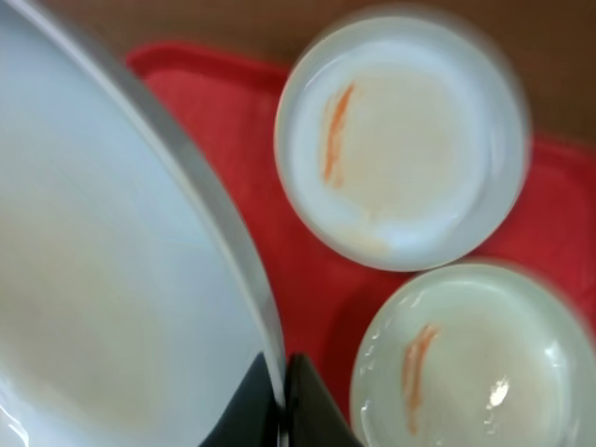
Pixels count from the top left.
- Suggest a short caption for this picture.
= Stained pale dishes seen from above
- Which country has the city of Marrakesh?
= Morocco
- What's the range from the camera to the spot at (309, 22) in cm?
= 33.1
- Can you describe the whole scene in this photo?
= A blurry view from above shows pale round dishes, two of them on the right with orange streaks inside. A red tray lies beneath them on a brown surface. A large pale curved object fills the left side, and dark gripper tips show at the bottom edge.
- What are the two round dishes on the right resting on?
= They are resting on a red tray.
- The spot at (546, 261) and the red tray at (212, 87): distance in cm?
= 29.2
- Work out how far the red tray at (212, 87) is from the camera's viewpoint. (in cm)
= 30.6
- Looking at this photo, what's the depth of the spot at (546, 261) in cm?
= 31.9
